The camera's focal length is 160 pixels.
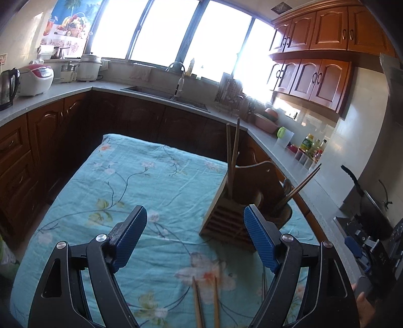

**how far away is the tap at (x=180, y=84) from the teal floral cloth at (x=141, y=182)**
1.341 metres

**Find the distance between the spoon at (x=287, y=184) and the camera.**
0.290 metres

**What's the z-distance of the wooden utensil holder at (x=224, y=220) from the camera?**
0.274 metres

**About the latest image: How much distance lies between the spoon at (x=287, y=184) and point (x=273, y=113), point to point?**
1.559 metres

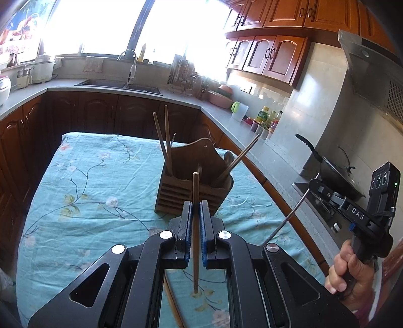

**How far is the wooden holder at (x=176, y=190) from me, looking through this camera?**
0.314 metres

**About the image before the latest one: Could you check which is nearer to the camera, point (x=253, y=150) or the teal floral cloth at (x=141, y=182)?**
the teal floral cloth at (x=141, y=182)

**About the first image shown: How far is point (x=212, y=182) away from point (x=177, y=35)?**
1.861 metres

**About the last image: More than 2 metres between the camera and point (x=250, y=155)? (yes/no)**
no

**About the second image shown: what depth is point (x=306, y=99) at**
0.709 metres

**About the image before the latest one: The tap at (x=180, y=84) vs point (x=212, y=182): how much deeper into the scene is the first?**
0.924 metres

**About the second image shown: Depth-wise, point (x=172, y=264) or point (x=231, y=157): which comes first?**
point (x=172, y=264)

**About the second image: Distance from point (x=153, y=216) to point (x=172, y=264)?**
0.296 metres

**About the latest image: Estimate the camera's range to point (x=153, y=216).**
0.339 metres

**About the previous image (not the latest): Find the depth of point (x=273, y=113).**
1.529 metres

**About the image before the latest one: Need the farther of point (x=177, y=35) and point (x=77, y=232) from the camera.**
point (x=177, y=35)

